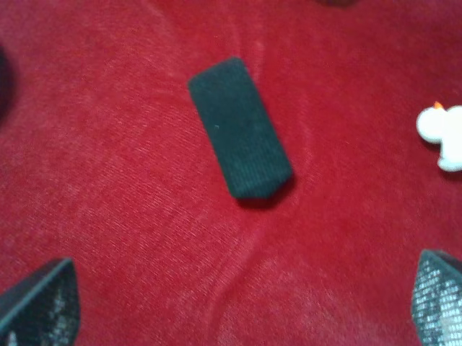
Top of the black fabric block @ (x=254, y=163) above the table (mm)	29
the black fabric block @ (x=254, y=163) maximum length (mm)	123
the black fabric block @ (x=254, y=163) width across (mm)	52
